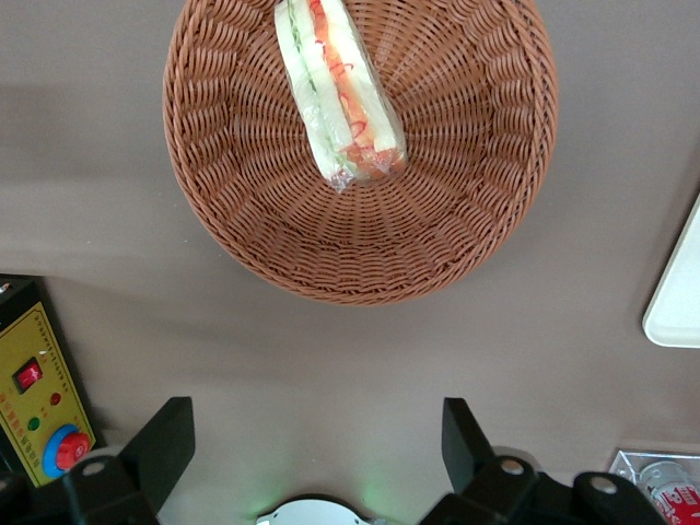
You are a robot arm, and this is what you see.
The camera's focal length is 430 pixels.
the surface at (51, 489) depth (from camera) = 10.3 cm
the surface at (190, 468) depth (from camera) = 61.4 cm
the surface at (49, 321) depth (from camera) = 48.4 cm
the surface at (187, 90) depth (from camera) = 31.4 cm
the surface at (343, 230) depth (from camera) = 40.1 cm
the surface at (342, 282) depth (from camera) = 39.5 cm
